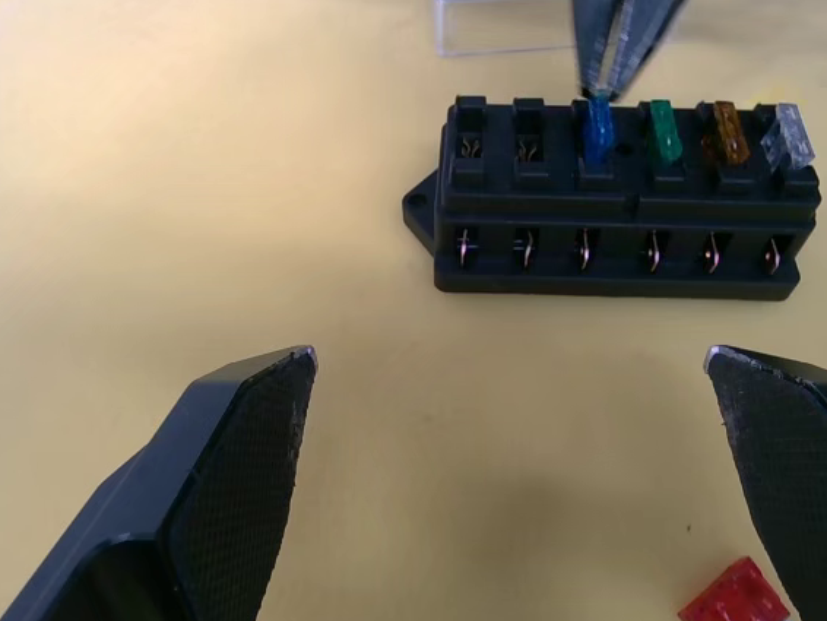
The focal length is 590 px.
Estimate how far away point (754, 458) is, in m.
0.089
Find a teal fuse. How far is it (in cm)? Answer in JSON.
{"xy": [667, 142], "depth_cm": 14.5}
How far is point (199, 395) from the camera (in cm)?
7.3
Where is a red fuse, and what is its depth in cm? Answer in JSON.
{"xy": [738, 612], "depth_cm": 11.4}
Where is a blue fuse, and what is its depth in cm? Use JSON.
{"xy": [598, 132], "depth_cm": 14.6}
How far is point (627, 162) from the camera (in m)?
0.152
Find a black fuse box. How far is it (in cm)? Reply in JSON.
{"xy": [513, 215], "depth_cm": 15.2}
